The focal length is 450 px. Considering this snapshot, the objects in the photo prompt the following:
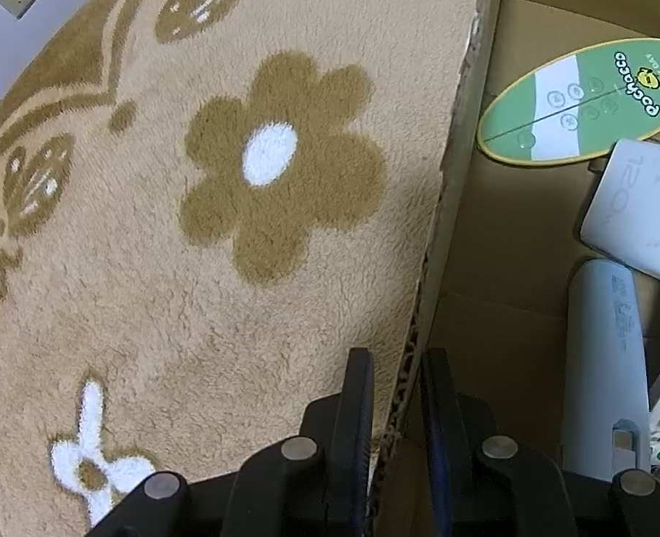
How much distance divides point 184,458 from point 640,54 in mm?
311

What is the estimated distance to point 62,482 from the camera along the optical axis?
0.23 m

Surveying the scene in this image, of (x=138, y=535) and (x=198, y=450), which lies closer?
(x=138, y=535)

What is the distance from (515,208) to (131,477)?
243 millimetres

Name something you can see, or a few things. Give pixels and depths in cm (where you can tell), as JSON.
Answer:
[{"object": "green oval card", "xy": [595, 103], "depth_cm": 17.2}, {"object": "open cardboard box", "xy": [462, 120]}]

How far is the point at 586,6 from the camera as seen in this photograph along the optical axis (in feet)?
0.59

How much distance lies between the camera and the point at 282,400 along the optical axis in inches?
7.86

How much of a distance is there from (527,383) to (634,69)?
0.532 feet

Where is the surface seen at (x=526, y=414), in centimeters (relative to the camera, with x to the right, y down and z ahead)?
(8.0, 6.3, 16.9)

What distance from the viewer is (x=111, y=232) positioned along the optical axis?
0.796ft

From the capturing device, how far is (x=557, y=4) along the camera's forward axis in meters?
0.19

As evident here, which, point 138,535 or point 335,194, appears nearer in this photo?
point 138,535

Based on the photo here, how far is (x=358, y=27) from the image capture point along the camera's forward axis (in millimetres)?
225

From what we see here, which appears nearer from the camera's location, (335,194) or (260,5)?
(335,194)

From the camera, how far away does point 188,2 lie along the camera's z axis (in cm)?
27.7

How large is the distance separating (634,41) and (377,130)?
5.70 inches

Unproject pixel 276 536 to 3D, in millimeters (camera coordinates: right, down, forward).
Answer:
(-9, 40, 59)

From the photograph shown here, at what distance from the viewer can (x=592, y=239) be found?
162mm
